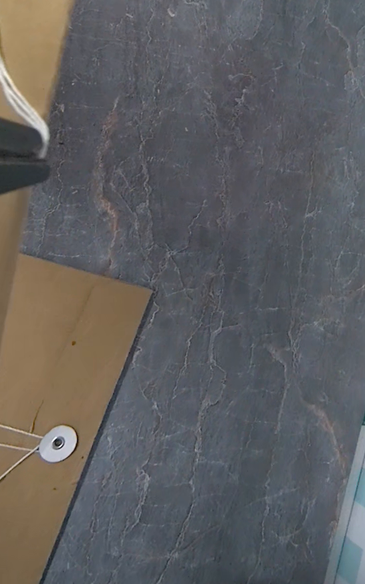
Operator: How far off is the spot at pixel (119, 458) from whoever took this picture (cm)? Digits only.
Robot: 42.5
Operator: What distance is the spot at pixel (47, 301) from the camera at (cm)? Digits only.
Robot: 38.8
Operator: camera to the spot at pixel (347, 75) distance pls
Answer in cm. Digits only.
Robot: 46.4
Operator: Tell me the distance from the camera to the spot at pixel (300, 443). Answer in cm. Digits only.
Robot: 47.3
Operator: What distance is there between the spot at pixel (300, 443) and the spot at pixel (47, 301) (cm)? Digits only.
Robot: 25.7
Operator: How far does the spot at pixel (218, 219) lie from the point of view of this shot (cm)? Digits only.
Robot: 43.2
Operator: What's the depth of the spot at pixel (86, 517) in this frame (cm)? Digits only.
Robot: 42.1
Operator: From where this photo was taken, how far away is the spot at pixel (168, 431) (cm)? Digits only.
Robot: 43.5
